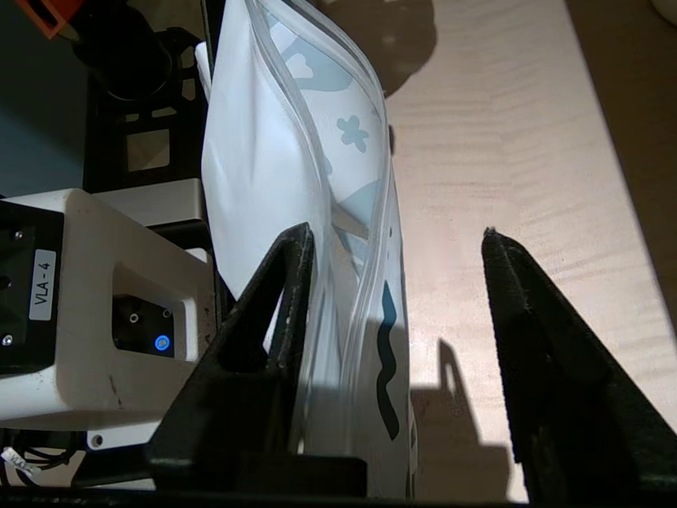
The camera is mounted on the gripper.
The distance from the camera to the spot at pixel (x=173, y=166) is 54.2 cm.
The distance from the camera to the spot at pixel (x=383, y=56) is 37.8 cm.
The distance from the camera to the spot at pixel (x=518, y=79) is 34.9 cm.
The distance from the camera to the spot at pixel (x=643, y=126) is 32.2 cm.
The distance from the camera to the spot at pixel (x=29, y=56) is 92.2 cm.
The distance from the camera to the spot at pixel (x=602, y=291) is 29.4 cm.
